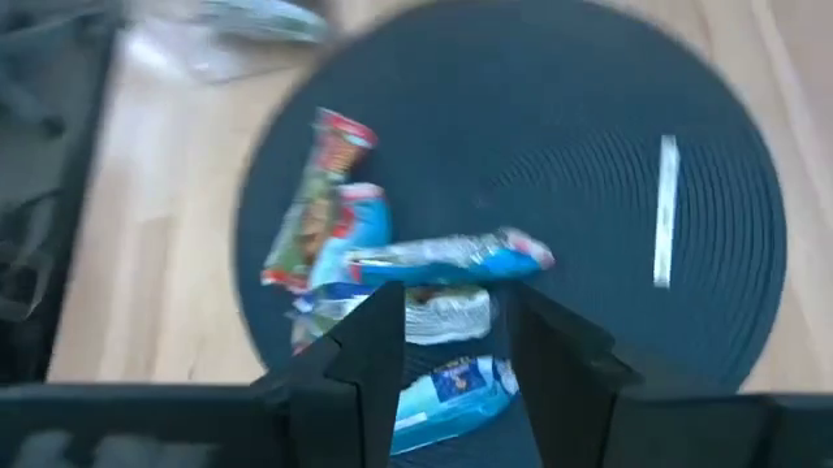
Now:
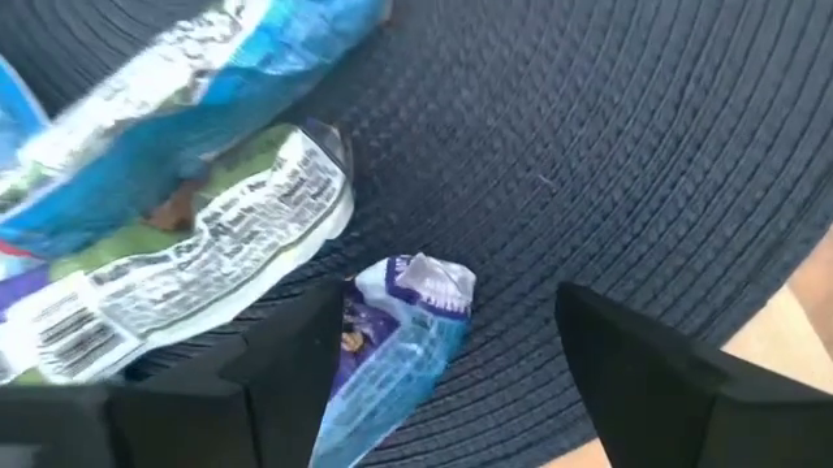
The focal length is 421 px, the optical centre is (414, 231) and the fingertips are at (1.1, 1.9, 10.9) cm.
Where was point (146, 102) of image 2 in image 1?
[446, 258]
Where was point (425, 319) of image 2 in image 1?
[497, 389]
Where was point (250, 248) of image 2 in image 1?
[443, 323]
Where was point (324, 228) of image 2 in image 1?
[475, 330]
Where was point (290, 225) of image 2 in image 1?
[463, 323]
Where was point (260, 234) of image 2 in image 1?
[450, 322]
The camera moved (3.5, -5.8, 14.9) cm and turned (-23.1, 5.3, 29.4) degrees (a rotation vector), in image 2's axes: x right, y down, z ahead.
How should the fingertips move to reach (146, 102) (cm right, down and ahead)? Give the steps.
Same point in image 1: (446, 258)
Lens distortion: small
Corrected for the turn = (446, 258) rotated by (23.1, -5.3, -29.4) degrees = (374, 80)
Disparity in x = 374 - 146 = 228 px
Pixels from centre = 374 - 414 = -40 px
Depth = (focal length * move right - pixels from centre * move ahead) / disparity = (421 * 3.5 - (-40) * 14.9) / 228 = (1473.5 - (-596)) / 228 = 2069.5 / 228 = 9.1 cm
Right of the camera = (x - centre x) * depth / focal length = (146 - 414) * 9.1 / 421 = -5.8 cm
Down from the camera = (y - centre y) * depth / focal length = (102 - 231) * 9.1 / 421 = -2.8 cm
Offset = (right, down, depth) - fingertips = (-5.8, -2.8, 9.1) - (1.1, 1.9, 10.9) = (-6.9, -4.7, -1.8) cm
Between the fingers? no
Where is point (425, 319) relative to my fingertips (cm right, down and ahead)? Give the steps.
Same point in image 1: (497, 389)
Lens distortion: small
Corrected for the turn = (497, 389) rotated by (23.1, -5.3, -29.4) degrees = (476, 171)
Disparity in y = 171 - 319 = -148 px
Pixels from centre = 171 - 231 = -60 px
Depth = (focal length * move down - pixels from centre * move ahead) / disparity = (421 * (-5.8) - (-60) * 14.9) / (-148) = (-2441.8 - (-894)) / (-148) = -1547.8 / (-148) = 10.5 cm
Right of the camera = (x - centre x) * depth / focal length = (425 - 414) * 10.5 / 421 = 0.3 cm
Down from the camera = (y - centre y) * depth / focal length = (319 - 231) * 10.5 / 421 = 2.2 cm
Offset = (right, down, depth) - fingertips = (0.3, 2.2, 10.5) - (1.1, 1.9, 10.9) = (-0.8, 0.3, -0.4) cm
Between the fingers? yes
